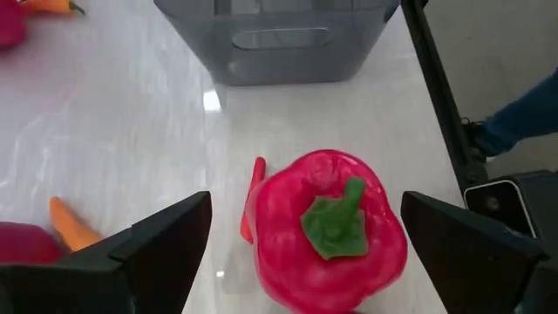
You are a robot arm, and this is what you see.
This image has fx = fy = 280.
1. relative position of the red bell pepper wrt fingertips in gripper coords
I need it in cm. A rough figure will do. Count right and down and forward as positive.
(+1, +1, +0)
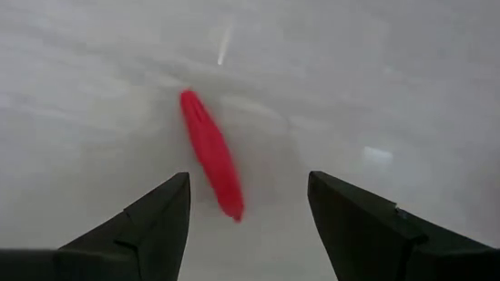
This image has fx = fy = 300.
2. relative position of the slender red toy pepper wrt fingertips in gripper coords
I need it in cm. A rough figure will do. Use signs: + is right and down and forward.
(-1, +0, +2)
